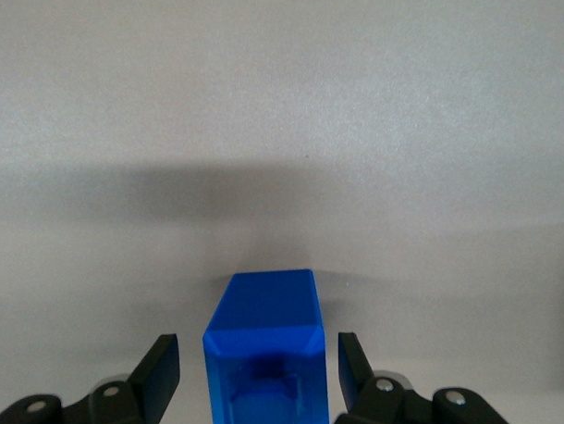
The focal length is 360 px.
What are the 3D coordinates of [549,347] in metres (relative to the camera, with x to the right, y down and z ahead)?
(0.155, 0.079, 0.203)

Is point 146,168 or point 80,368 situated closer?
point 146,168

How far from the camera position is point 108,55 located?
18.3cm

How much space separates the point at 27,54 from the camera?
18.4cm

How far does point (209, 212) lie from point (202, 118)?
50 mm

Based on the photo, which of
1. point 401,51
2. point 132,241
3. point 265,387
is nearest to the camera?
point 265,387

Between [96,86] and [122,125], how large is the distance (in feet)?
0.077

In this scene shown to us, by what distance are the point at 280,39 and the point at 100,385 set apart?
0.166 metres

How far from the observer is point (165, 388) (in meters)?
0.129

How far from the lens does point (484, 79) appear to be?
180 millimetres

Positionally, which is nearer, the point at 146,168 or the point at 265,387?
the point at 265,387

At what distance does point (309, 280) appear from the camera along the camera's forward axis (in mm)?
181

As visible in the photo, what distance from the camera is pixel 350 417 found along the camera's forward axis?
0.080 meters

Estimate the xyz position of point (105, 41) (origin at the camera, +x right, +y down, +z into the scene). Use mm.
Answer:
(-90, -87, 182)

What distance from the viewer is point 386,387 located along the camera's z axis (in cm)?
9.8

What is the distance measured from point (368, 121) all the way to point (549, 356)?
0.567ft

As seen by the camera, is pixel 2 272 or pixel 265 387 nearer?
pixel 265 387

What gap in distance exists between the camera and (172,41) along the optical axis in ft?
0.594

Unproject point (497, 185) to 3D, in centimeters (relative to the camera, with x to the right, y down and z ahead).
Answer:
(11.5, -1.4, 18.9)

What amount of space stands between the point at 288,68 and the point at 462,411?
0.160 metres

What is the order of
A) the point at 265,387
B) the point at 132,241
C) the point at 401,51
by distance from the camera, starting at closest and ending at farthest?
the point at 265,387 → the point at 401,51 → the point at 132,241

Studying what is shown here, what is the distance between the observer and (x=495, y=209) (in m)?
0.191

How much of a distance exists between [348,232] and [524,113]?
110 millimetres
